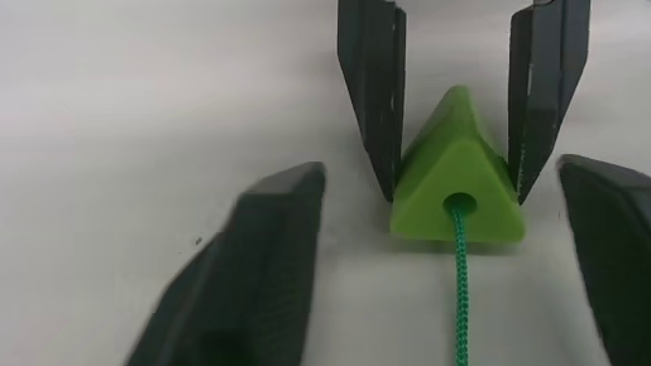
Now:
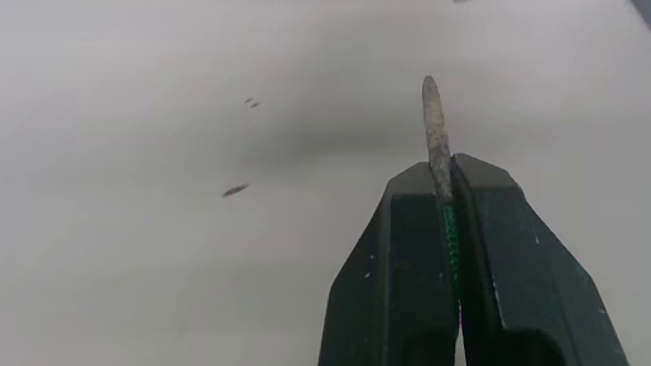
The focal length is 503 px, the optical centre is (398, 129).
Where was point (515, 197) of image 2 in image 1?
on the gripper
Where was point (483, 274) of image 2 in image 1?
on the gripper
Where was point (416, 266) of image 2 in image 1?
on the gripper
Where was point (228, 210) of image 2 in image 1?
out of view
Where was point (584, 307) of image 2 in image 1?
on the gripper
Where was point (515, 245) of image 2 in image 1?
on the gripper
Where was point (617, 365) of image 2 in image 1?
on the gripper
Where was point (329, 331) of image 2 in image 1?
on the gripper
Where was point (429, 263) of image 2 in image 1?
on the gripper
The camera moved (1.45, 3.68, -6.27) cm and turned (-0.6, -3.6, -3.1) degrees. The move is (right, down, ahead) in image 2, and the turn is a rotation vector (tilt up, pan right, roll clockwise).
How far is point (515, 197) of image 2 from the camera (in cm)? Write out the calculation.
Match in image 1: it moves with the camera, so can't triangulate
Depth ≈ 7.5 cm
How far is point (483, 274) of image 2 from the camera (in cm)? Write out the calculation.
Match in image 1: it moves with the camera, so can't triangulate
Depth ≈ 6.4 cm
